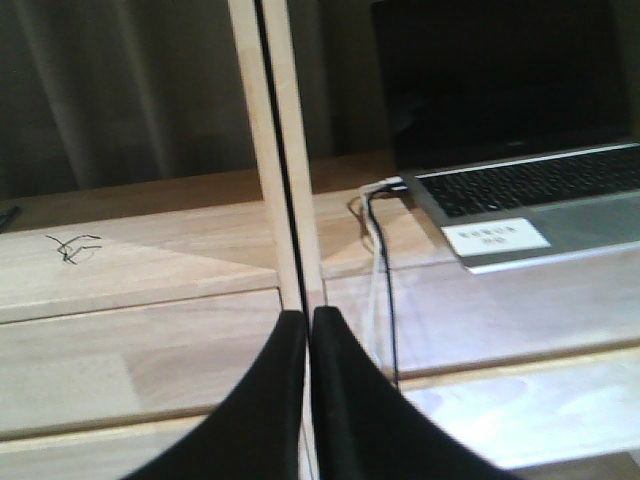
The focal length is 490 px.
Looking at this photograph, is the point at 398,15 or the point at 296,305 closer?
the point at 296,305

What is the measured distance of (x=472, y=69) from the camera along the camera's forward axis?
0.625 m

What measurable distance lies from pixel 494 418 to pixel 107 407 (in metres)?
0.434

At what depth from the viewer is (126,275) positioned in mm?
497

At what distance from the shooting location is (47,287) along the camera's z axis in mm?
494

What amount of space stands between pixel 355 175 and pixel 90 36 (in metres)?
0.441

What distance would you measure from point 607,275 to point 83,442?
0.584 m

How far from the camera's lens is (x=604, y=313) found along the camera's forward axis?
53.0cm

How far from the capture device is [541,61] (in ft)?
2.059

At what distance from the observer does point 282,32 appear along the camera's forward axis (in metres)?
0.387

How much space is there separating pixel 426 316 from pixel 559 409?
0.221 m

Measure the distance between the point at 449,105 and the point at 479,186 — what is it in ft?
0.417

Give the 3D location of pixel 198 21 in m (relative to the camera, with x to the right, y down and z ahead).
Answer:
(-0.162, -0.292, 0.735)

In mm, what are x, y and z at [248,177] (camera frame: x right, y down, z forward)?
(-86, -59, 715)

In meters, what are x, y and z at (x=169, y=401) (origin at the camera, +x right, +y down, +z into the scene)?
(-0.148, 0.196, 0.532)

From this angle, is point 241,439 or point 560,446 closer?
point 241,439

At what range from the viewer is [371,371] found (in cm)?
8.4

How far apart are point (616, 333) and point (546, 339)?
79 millimetres

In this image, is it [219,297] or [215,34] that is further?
[215,34]

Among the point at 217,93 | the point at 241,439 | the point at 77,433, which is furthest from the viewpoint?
the point at 217,93

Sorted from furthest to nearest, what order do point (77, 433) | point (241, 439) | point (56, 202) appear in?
point (56, 202) > point (77, 433) > point (241, 439)

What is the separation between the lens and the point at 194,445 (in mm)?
67

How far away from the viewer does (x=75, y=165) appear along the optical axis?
0.772 meters
